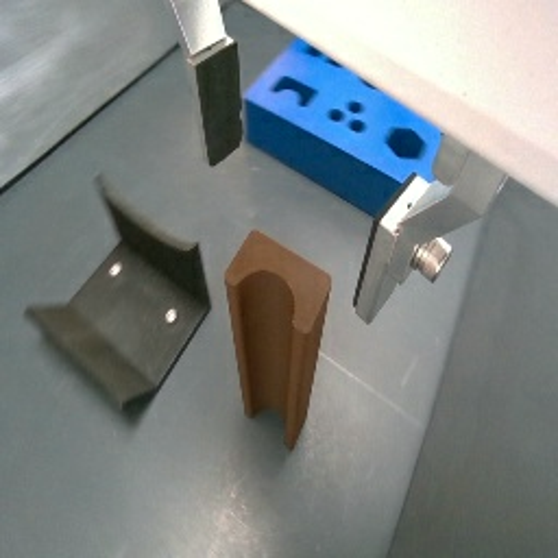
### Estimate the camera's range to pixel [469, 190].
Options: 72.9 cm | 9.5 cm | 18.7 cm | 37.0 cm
9.5 cm

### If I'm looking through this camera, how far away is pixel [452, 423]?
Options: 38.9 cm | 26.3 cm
26.3 cm

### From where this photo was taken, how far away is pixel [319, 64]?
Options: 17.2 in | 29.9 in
17.2 in

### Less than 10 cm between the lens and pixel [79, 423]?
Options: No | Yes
No

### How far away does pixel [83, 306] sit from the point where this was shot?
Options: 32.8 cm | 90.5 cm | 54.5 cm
32.8 cm

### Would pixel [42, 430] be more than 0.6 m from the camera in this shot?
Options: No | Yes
No

